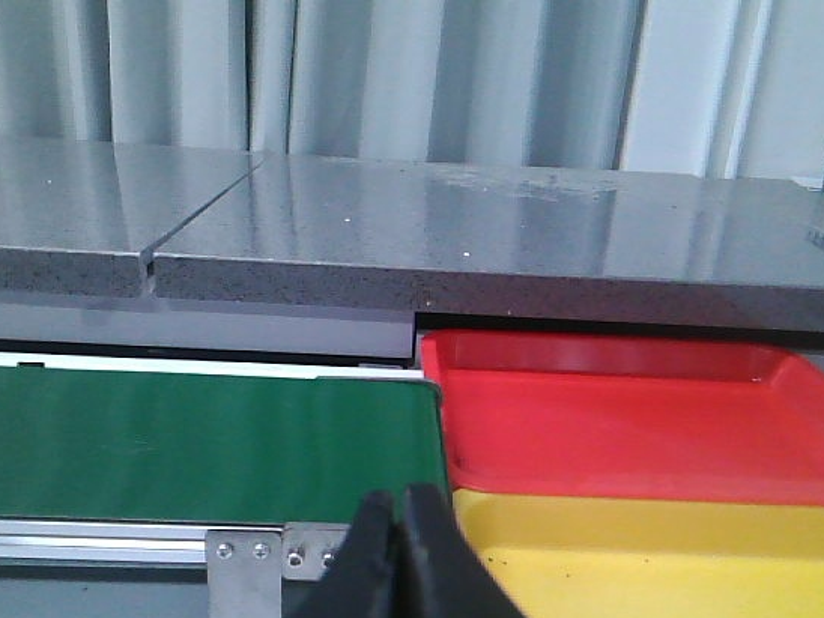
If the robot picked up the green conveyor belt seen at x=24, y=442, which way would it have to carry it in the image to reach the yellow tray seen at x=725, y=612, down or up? Down
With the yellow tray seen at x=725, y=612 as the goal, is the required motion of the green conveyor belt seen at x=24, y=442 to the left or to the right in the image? Right
